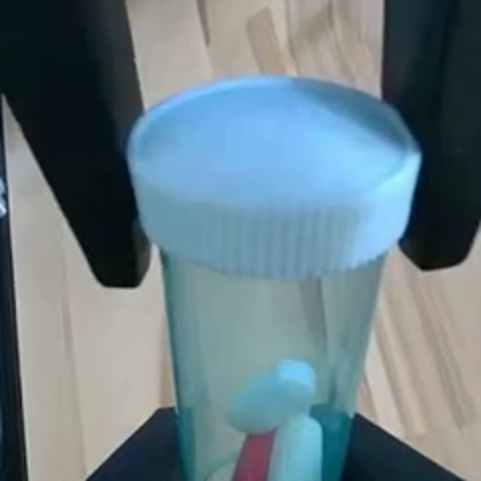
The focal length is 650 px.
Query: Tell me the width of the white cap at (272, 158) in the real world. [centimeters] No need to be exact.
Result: about 3 centimeters
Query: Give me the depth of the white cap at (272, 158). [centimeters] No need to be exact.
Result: about 6 centimeters
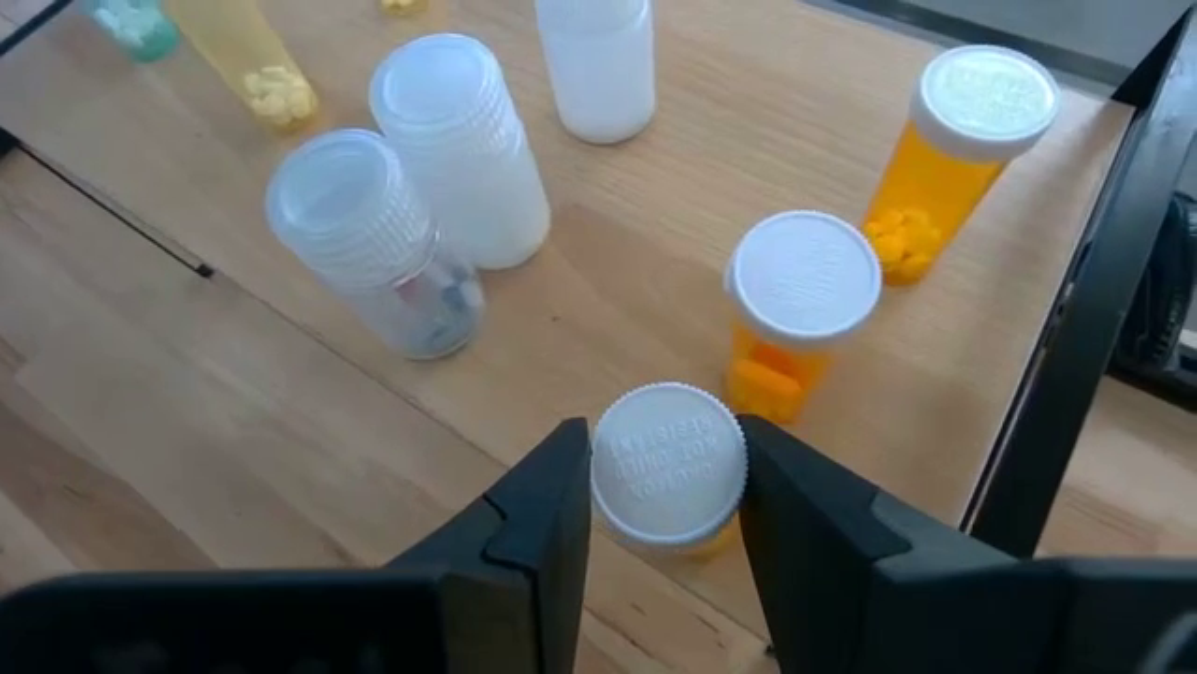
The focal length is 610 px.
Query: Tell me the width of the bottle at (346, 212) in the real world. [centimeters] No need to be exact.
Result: about 3 centimeters
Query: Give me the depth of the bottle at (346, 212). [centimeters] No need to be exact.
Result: about 13 centimeters
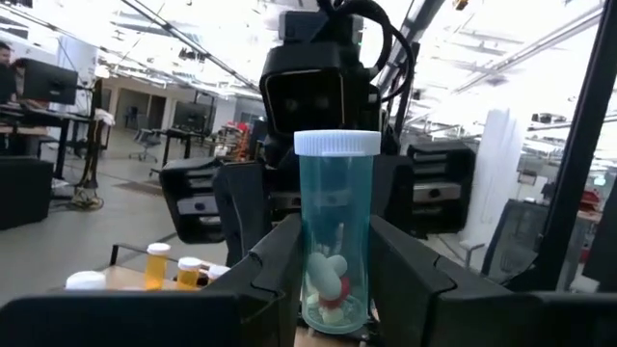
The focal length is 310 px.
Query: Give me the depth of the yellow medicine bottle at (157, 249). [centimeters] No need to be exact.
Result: about 40 centimeters
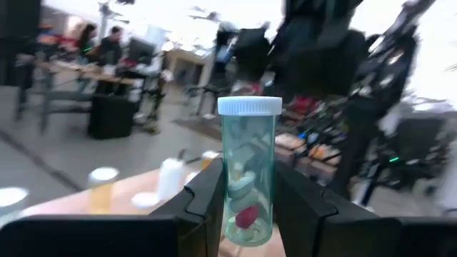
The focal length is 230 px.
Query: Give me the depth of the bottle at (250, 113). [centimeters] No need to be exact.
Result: about 9 centimeters
